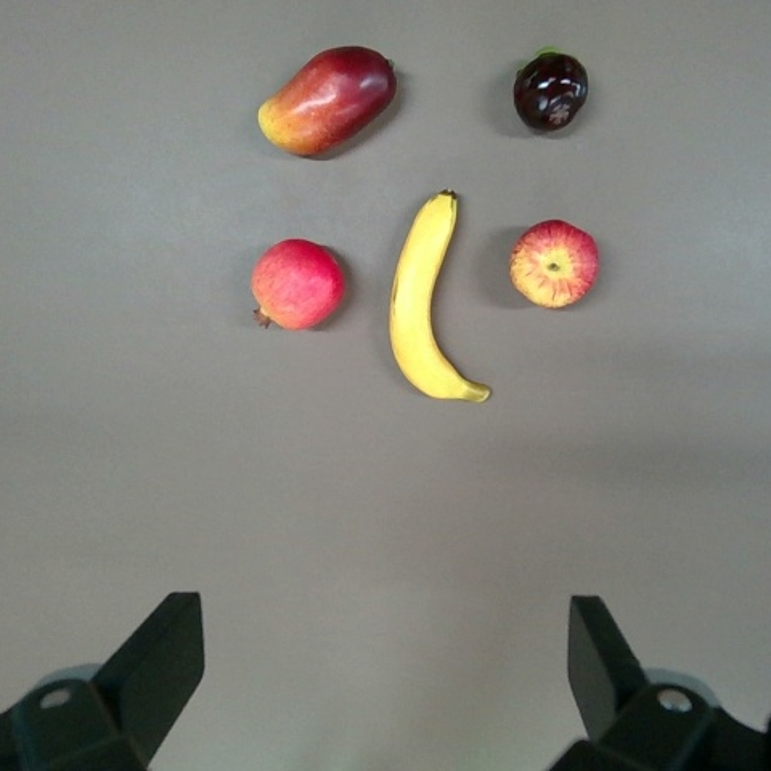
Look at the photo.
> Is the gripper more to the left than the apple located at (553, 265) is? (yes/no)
yes
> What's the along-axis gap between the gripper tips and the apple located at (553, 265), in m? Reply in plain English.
In the gripper's forward direction, the gap from the tips to the apple located at (553, 265) measures 0.359 m.
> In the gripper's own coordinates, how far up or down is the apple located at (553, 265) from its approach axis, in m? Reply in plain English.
For the arm to point straight at the apple located at (553, 265), its up/down shift in gripper coordinates is 0.135 m up.
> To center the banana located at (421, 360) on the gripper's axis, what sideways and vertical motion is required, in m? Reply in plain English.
The alignment correction needed for the banana located at (421, 360) in the gripper's own frame is 0.007 m to the right and 0.056 m up.
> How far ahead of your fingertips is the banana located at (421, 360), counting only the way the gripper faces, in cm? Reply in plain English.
The approach depth from the fingertips to the banana located at (421, 360) is about 40.3 cm.
